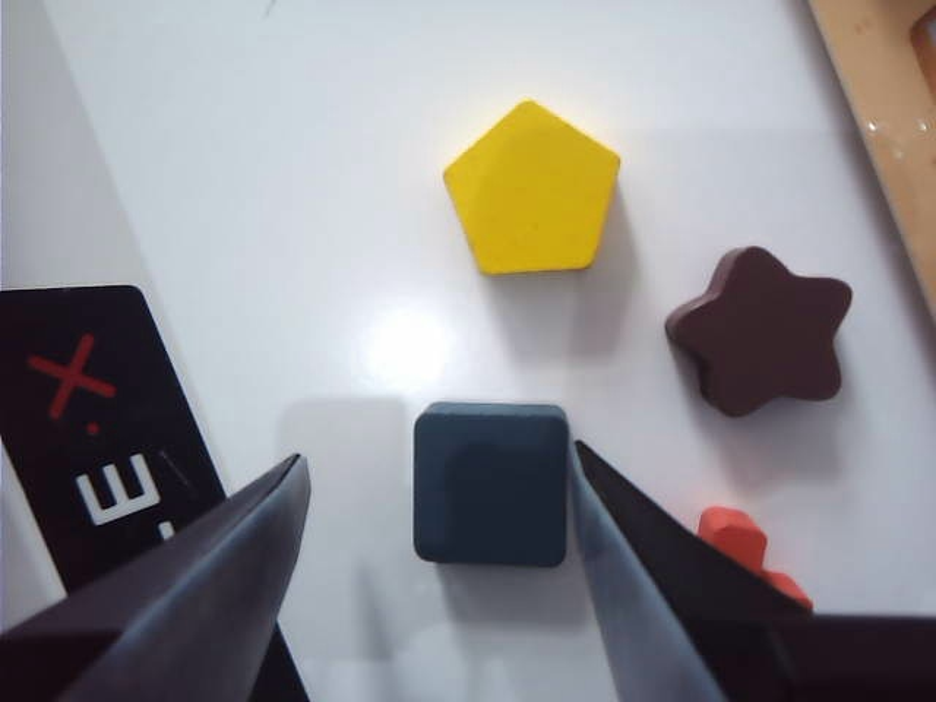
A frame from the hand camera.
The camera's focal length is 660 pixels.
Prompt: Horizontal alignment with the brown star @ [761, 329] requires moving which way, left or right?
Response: Right.

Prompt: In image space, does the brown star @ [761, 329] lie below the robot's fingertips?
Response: Nope.

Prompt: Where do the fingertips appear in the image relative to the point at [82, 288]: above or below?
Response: Below.

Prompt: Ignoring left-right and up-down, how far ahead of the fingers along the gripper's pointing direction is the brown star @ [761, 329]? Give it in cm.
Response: 0.6 cm.

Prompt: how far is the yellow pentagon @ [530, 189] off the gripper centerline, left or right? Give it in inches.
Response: Right: 0.8 in.

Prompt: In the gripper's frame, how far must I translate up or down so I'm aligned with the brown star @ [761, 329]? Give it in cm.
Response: Up: 2.8 cm.

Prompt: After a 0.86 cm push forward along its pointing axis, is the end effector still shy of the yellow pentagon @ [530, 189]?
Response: Yep.

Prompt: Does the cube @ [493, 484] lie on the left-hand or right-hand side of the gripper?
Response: Right.

